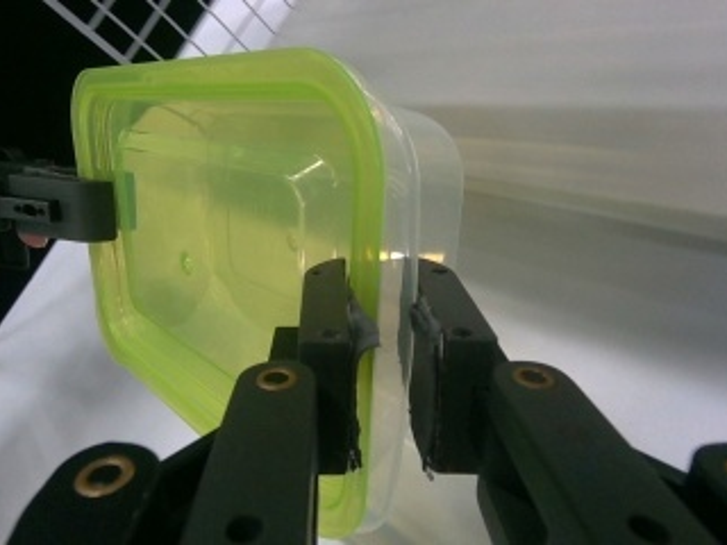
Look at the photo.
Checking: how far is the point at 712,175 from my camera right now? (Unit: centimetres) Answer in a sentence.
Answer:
From the look of it, the point at 712,175 is 15.3 centimeters from the camera.
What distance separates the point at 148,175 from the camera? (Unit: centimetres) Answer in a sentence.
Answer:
The distance from the camera to the point at 148,175 is 17.2 centimeters.
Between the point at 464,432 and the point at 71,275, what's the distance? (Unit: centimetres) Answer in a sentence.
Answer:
Between the point at 464,432 and the point at 71,275, the distance is 43.6 centimeters.
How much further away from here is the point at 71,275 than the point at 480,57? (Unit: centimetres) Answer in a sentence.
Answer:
Taking the point at 480,57 as the reference, the point at 71,275 is farther away by 18.4 centimeters.
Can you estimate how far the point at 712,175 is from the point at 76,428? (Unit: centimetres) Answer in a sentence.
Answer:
The direct distance between the point at 76,428 and the point at 712,175 works out to 35.7 centimeters.
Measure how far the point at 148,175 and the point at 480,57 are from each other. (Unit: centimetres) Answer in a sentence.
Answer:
The vector from the point at 148,175 to the point at 480,57 has a length of 15.8 centimeters.
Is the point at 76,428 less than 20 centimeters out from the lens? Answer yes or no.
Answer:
No.
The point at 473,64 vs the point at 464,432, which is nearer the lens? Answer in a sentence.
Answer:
Out of the point at 473,64 and the point at 464,432, closest to the camera is the point at 464,432.
